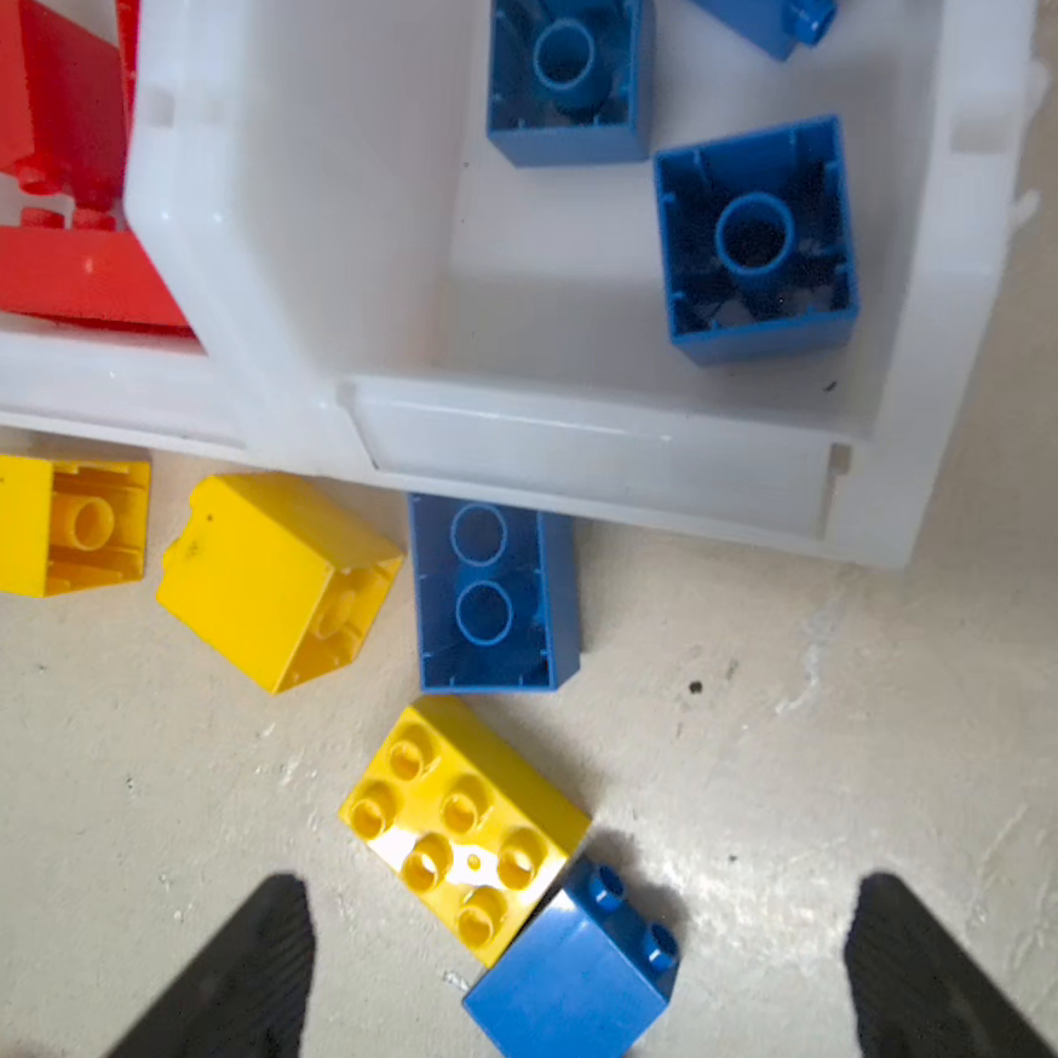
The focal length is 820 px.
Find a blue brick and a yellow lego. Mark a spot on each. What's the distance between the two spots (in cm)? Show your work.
Blue brick: at (574, 994), depth ≈ 17.9 cm
Yellow lego: at (461, 817), depth ≈ 18.3 cm
Gap in the image plane ≈ 4.3 cm
Depth gap = 18.3 - 17.9 = 0.4 cm
Straight-line distance = √(gap in the image plane² + depth gap²) = √(4.3² + 0.4²) = 4.3 cm
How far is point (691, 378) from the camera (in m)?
0.184
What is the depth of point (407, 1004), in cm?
20.9
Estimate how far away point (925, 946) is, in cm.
8.1
